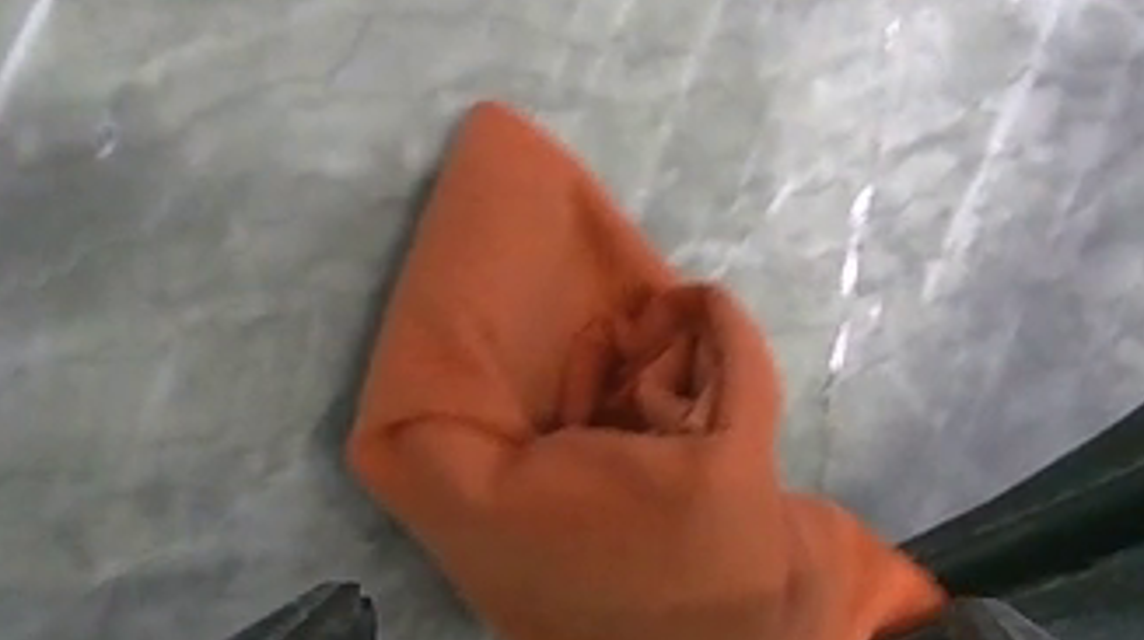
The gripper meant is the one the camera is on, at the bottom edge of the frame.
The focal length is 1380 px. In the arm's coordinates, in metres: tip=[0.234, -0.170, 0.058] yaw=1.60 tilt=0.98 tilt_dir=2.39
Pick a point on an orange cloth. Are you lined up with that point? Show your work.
Orange cloth: pixel (565, 424)
Going straight down, the gripper lands at: (511, 566)
Gap right in the image ≈ 0.015 m
Gap up in the image ≈ 0.015 m
Image right, in the arm's axes = (cos(yaw), sin(yaw)) = (cos(1.60), sin(1.60)) = (-0.029, 1.000)
Image up, in the arm's axes = (-sin(yaw), cos(yaw)) = (-1.000, -0.029)
Move = gap right × image right + gap up × image up = 0.015 × (-0.029, 1.000) + 0.015 × (-1.000, -0.029) = (-0.015, 0.015) m
New position = tip + move = (0.234, -0.170) + (-0.015, 0.015) = (0.219, -0.155) m
Length of the move = √((-0.015)² + 0.015²) = 0.021 m
Lined up (within 0.02 m)? 0.021 ≥ 0.02, so no
